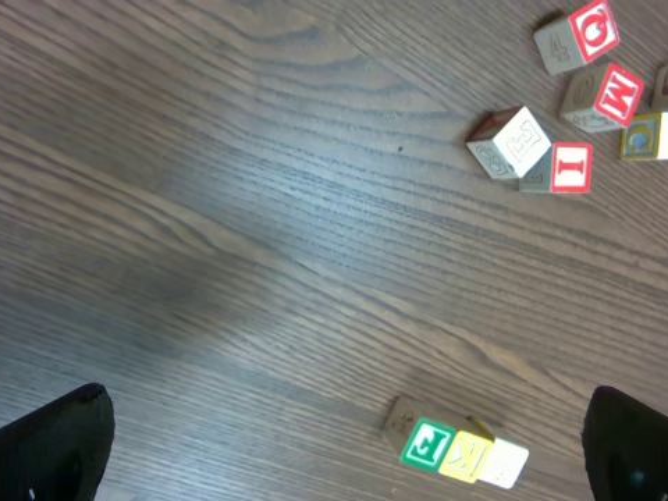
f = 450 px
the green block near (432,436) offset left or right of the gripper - 0.055 m right
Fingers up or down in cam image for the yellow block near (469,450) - down
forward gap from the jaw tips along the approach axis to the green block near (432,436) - 0.124 m
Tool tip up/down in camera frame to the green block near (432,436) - down
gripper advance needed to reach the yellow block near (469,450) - 0.127 m
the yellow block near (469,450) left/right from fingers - 0.080 m right
